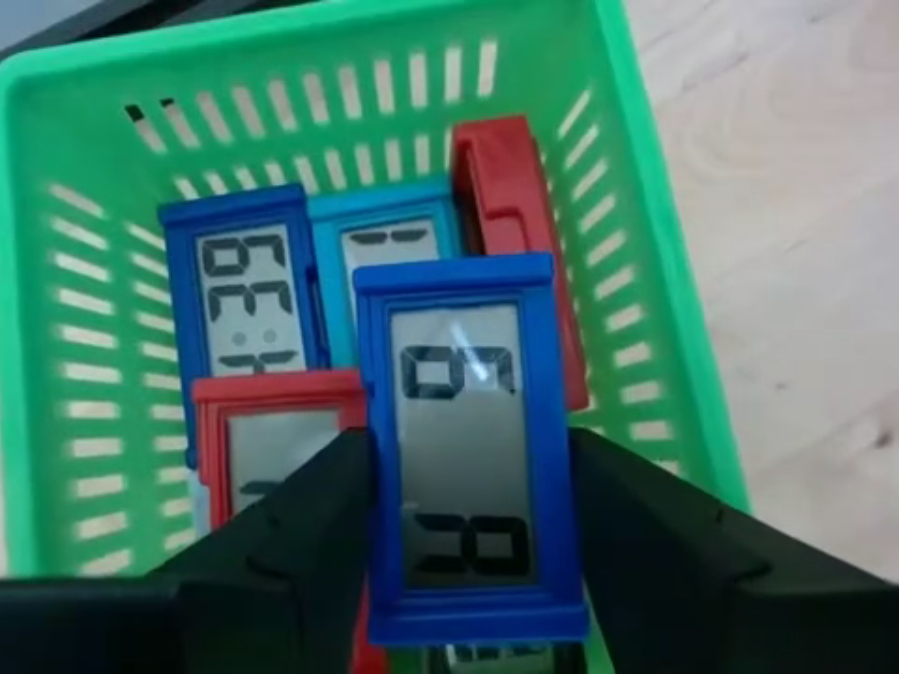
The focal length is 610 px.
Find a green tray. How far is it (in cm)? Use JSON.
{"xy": [315, 94], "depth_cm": 12.0}
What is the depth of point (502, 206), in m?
0.124
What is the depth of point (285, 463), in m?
0.115
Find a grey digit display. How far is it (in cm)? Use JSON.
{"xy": [456, 345], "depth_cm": 10.1}
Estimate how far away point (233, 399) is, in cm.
11.6
